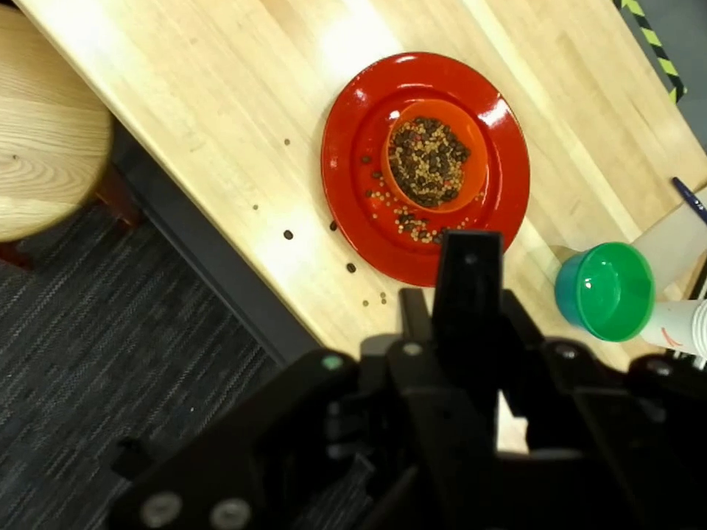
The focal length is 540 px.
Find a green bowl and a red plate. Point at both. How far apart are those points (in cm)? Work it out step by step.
Green bowl: at (616, 291), depth ~ 69.1 cm
Red plate: at (350, 213), depth ~ 56.6 cm
Gap in the image plane ~ 34.8 cm
Depth gap = 69.1 - 56.6 = 12.5 cm
Straight-line distance = sqrt(gap in the image plane**2 + depth gap**2) = sqrt(34.8**2 + 12.5**2) = 37.0 cm
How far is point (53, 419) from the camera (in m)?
1.37
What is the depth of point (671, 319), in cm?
68.1
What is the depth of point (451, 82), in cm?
61.8
